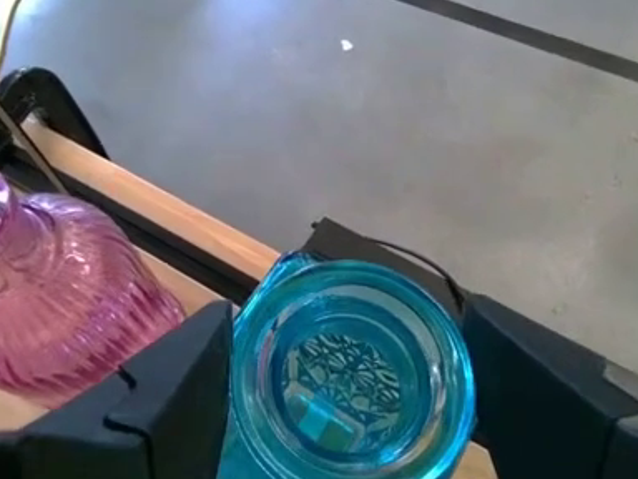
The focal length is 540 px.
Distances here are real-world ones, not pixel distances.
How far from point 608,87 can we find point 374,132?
0.65m

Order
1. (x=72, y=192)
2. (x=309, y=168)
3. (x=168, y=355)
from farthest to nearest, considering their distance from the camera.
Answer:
(x=309, y=168)
(x=72, y=192)
(x=168, y=355)

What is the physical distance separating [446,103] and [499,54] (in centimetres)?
24.4

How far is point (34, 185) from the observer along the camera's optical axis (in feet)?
1.06

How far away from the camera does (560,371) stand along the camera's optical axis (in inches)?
2.90

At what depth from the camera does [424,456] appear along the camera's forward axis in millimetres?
99

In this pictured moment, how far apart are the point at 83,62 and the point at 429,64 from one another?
3.383ft

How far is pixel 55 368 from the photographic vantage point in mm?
154

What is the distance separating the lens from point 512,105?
1.45 m

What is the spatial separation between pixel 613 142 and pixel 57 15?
1.70m

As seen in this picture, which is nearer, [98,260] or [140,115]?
[98,260]

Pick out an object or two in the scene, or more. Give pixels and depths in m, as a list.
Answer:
- teal-blue vase (349, 378): 0.106 m

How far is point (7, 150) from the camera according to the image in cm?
32.8

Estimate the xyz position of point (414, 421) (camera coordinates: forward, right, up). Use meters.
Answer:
(0.102, 0.018, -0.034)

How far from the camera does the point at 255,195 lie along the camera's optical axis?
135.5 centimetres

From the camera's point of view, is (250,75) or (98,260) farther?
(250,75)

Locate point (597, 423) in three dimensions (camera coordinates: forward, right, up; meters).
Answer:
(0.065, 0.033, -0.022)

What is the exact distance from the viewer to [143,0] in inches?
67.70
